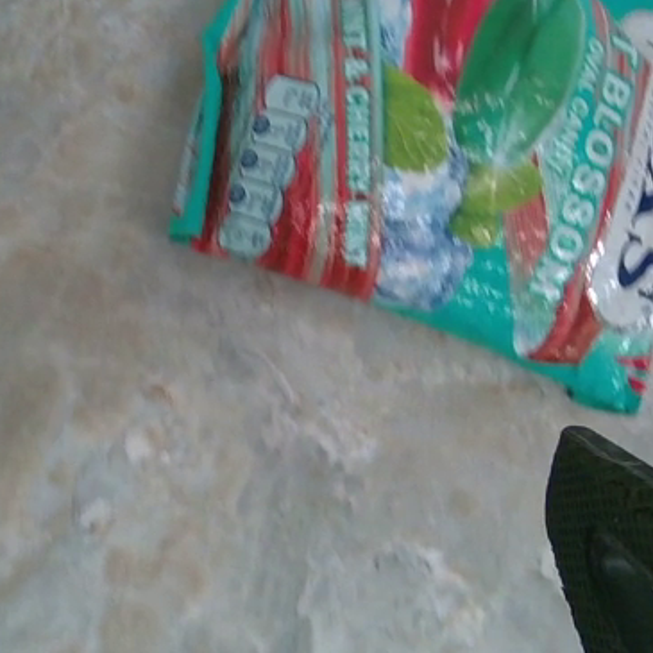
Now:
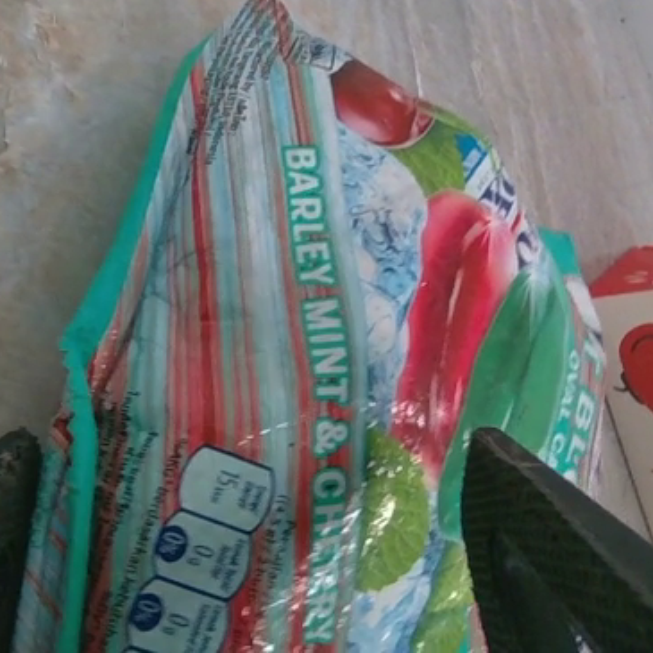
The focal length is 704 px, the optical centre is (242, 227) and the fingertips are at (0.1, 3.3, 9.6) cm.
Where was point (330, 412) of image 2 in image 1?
[354, 53]
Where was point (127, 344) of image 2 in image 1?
[240, 40]
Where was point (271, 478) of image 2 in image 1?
[317, 90]
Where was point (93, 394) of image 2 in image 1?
[220, 65]
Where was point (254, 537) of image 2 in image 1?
[308, 121]
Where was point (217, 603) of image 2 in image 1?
[287, 153]
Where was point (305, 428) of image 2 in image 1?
[338, 62]
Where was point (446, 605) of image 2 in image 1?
[474, 202]
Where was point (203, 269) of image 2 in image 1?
out of view
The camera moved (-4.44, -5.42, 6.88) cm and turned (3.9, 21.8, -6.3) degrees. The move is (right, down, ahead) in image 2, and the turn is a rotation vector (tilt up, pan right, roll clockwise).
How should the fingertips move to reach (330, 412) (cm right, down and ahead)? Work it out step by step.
Same point in image 1: (354, 53)
Lens distortion: small
Corrected for the turn = (354, 53) rotated by (-3.9, -21.8, 6.3) degrees = (99, 101)
Shift in y = 101 − 412 = -311 px
Pixels from centre = 101 − 227 = -126 px
Depth = (focal length × move down − pixels from centre × move ahead) / shift = (704 × (-5.42) − (-126) × 6.88) / (-311) = (-3815.68 − (-866.88)) / (-311) = -2948.8 / (-311) = 9.5 cm
Right of the camera = (x − centre x) × depth / focal length = (330 − 242) × 9.5 / 704 = 1.2 cm
Down from the camera = (y − centre y) × depth / focal length = (412 − 227) × 9.5 / 704 = 2.5 cm
Offset = (right, down, depth) − fingertips = (1.2, 2.5, 9.5) − (0.1, 3.3, 9.6) = (1.1, -0.8, -0.1) cm
Is that point where the fingertips would close? yes
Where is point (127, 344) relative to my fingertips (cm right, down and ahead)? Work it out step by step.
Same point in image 1: (240, 40)
Lens distortion: small
Corrected for the turn = (240, 40) rotated by (-3.9, -21.8, 6.3) degrees = (-19, 65)
Shift in y = 65 − 344 = -279 px
Pixels from centre = 65 − 227 = -162 px
Depth = (focal length × move down − pixels from centre × move ahead) / shift = (704 × (-5.42) − (-162) × 6.88) / (-279) = (-3815.68 − (-1114.56)) / (-279) = -2701.12 / (-279) = 9.7 cm
Right of the camera = (x − centre x) × depth / focal length = (127 − 242) × 9.7 / 704 = -1.6 cm
Down from the camera = (y − centre y) × depth / focal length = (344 − 227) × 9.7 / 704 = 1.6 cm
Offset = (right, down, depth) − fingertips = (-1.6, 1.6, 9.7) − (0.1, 3.3, 9.6) = (-1.7, -1.7, 0.1) cm
Is that point where the fingertips would close? maybe
